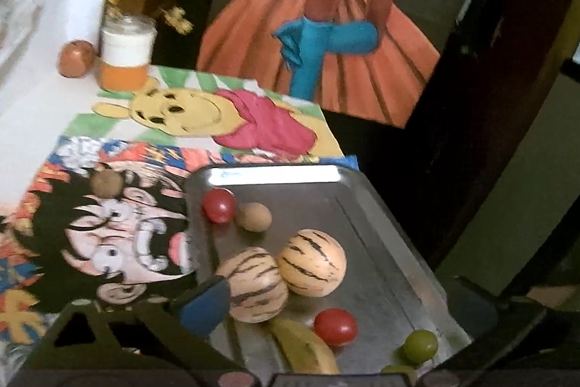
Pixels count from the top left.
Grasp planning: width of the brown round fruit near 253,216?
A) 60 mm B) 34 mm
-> B
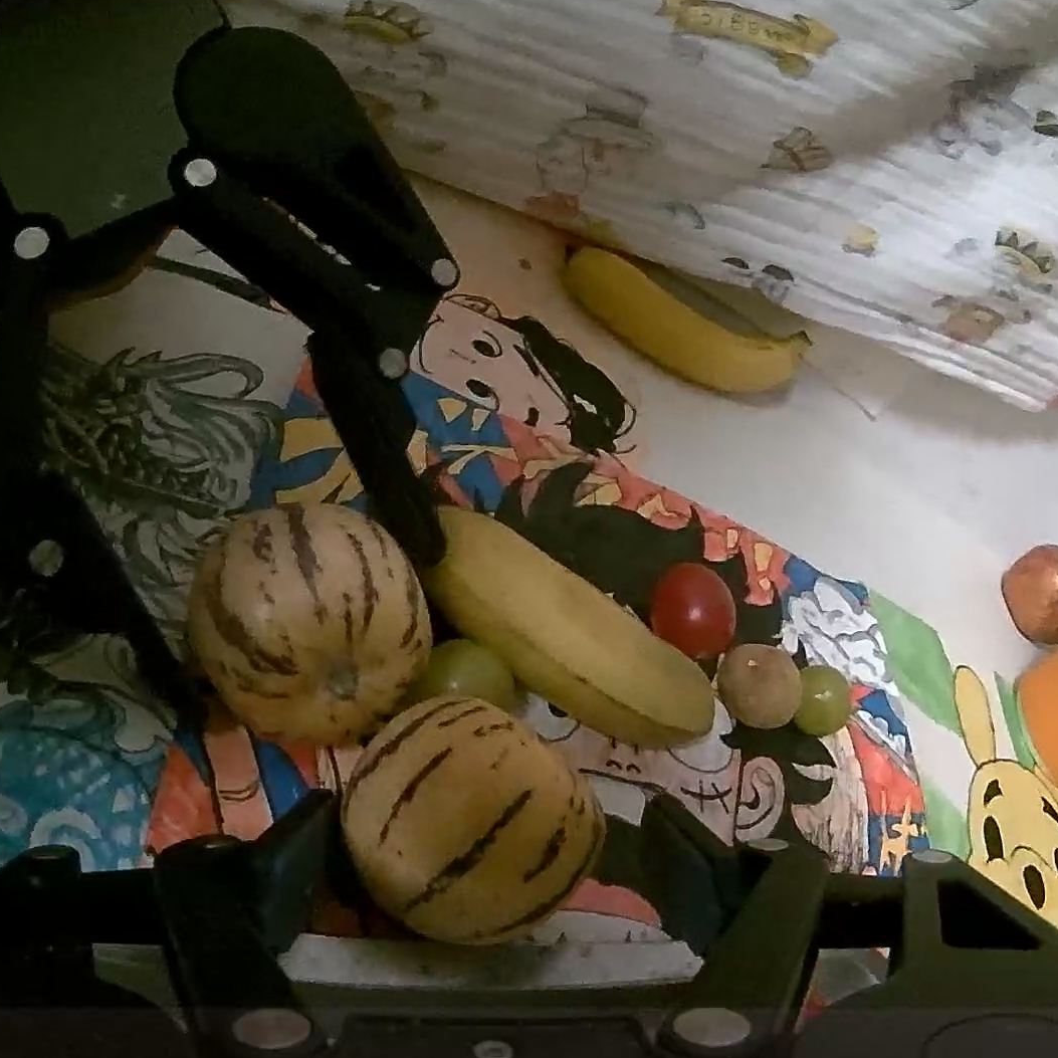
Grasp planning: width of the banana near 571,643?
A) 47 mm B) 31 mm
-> B
